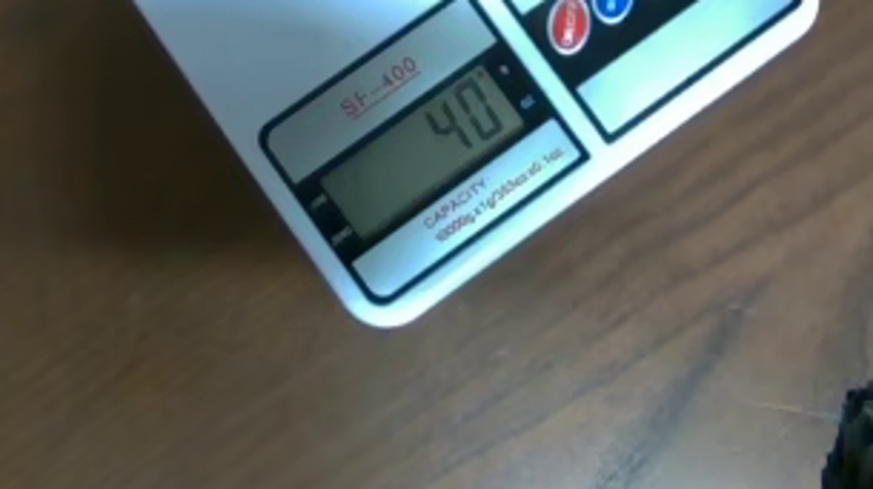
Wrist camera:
Considering only the vertical axis of the image, is the display at pixel (462, 124) down or up from the white scale at pixel (450, 12)?
[A] down
[B] up
[A]
Would the display at pixel (462, 124) be narrow enough for fingers opened to 2 inches?
[A] No
[B] Yes
[B]
